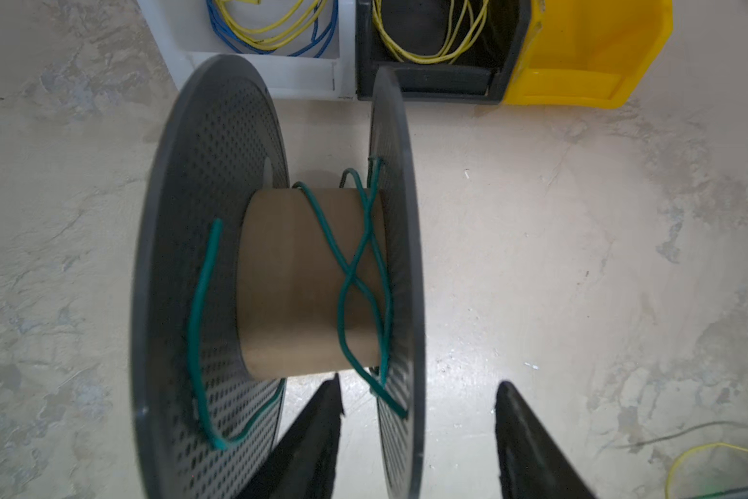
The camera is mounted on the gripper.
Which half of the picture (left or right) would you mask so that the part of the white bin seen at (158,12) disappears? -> left
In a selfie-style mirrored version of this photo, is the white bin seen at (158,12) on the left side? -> no
